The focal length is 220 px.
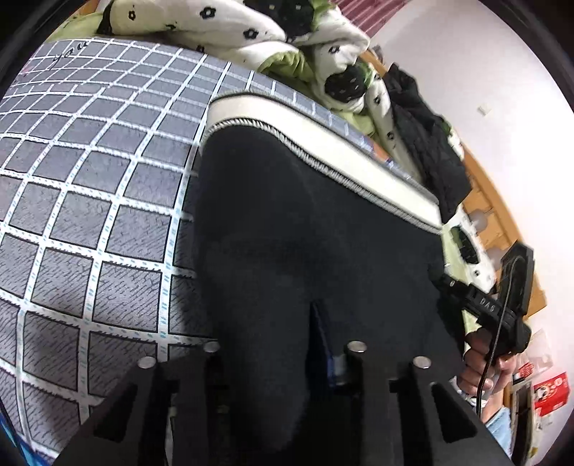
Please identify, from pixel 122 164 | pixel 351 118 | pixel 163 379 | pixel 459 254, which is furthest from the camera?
pixel 459 254

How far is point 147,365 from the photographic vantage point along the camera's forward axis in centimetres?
6.3

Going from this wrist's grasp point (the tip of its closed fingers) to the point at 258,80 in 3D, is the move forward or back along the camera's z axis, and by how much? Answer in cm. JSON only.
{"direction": "forward", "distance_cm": 14.9}

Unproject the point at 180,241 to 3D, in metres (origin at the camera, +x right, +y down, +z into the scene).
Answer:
(-0.060, -0.005, 0.120)

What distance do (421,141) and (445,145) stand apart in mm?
177

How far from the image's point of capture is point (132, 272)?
0.095 m

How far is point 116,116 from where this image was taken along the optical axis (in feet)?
0.406

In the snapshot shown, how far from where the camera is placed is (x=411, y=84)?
0.614 meters

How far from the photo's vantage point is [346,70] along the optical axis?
0.325m

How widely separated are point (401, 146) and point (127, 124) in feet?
2.186

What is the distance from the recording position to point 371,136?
55.9 centimetres

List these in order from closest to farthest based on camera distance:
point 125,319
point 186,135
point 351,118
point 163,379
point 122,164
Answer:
point 163,379
point 125,319
point 122,164
point 186,135
point 351,118

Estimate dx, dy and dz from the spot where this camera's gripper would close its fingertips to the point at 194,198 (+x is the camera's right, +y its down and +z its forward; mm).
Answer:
(-60, -69, 8)

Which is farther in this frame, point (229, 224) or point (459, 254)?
point (459, 254)

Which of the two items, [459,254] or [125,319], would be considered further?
[459,254]

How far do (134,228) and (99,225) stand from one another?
0.023 metres

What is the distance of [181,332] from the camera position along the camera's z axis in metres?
0.098

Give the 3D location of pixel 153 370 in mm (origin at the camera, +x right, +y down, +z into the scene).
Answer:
(-47, 44, 62)

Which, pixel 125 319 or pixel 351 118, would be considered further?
pixel 351 118

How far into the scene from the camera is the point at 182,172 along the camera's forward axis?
142 millimetres

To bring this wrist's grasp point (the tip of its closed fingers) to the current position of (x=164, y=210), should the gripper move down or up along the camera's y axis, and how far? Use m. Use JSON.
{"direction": "up", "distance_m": 0.059}

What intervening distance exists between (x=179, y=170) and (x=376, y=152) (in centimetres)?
41.8

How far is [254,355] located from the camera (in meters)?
0.080

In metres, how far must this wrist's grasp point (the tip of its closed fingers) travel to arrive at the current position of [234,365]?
0.057

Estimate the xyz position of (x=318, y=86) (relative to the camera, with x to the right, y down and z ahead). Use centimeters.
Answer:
(8.1, -37.5, 40.1)

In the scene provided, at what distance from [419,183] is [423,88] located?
1.336 meters

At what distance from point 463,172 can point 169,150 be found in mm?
887
